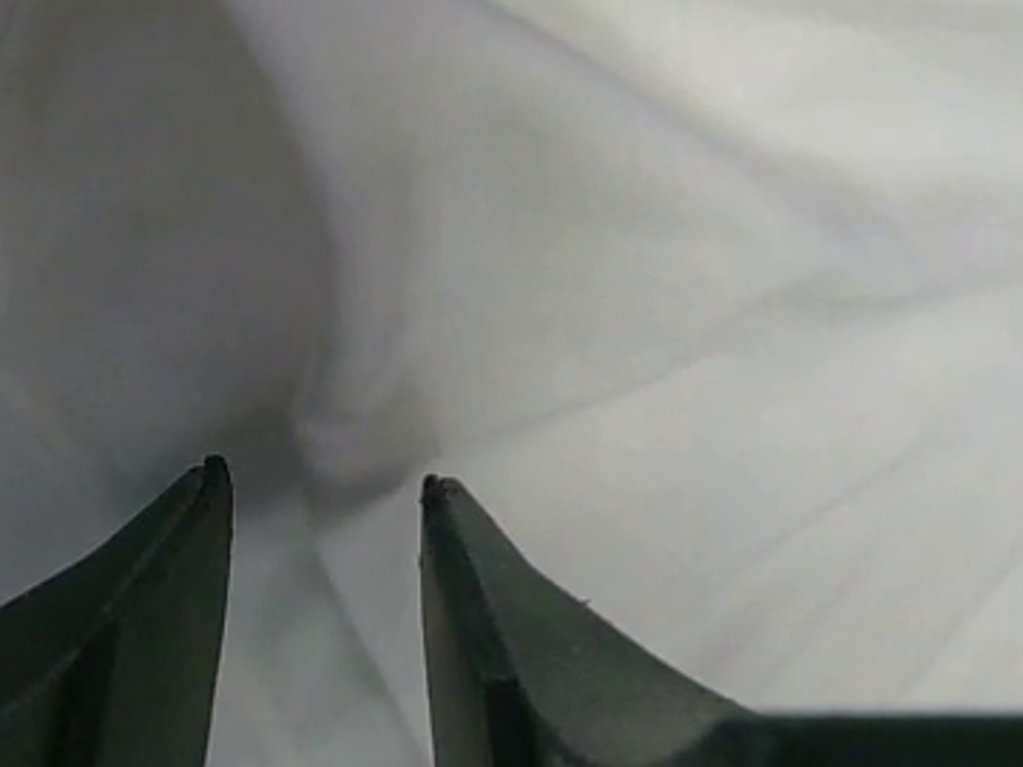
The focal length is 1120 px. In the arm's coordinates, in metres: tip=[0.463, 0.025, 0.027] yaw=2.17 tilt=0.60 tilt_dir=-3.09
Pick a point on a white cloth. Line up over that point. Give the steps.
White cloth: pixel (799, 228)
Where the gripper would land: (293, 448)
Offset right in the picture ≈ 0.080 m
Offset up in the picture ≈ 0.027 m
Picture right, in the arm's axes = (cos(yaw), sin(yaw)) = (cos(2.17), sin(2.17)) = (-0.564, 0.826)
Picture up, in the arm's axes = (-sin(yaw), cos(yaw)) = (-0.826, -0.564)
Move = offset right * picture right + offset up * picture up = 0.080 * (-0.564, 0.826) + 0.027 * (-0.826, -0.564) = (-0.067, 0.051) m
Goal = tip + move = (0.463, 0.025) + (-0.067, 0.051) = (0.396, 0.076) m
Length of the move = sqrt((-0.067)^2 + 0.051^2) = 0.084 m
Lined up already (within 0.02 m)? 0.084 >= 0.02, so no
